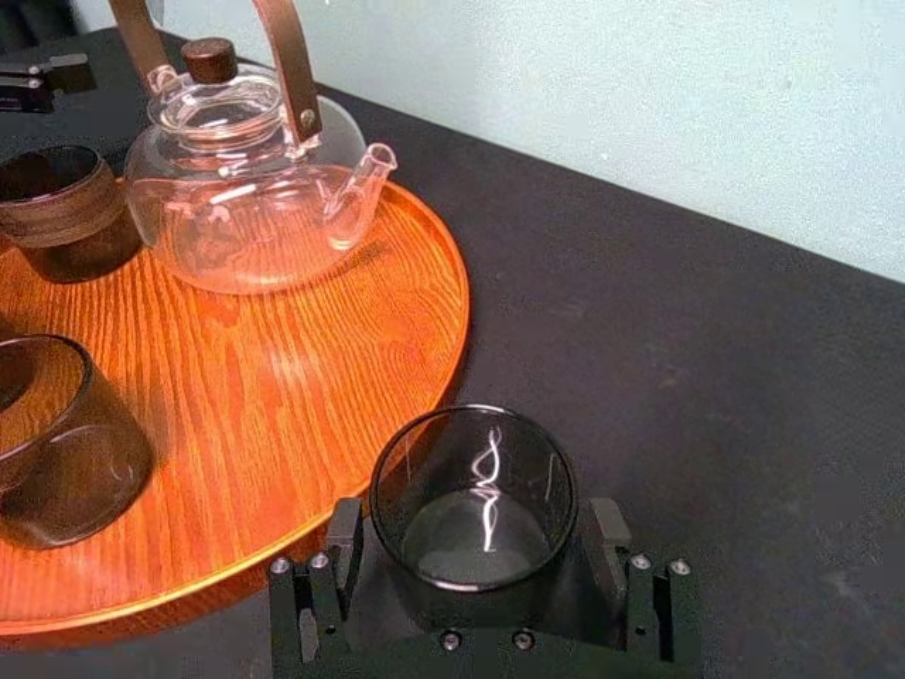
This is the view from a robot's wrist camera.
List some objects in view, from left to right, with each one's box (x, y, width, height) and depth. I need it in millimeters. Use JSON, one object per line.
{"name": "round wooden tray", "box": [0, 184, 469, 461], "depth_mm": 268}
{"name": "clear glass teapot", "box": [110, 0, 286, 294], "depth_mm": 286}

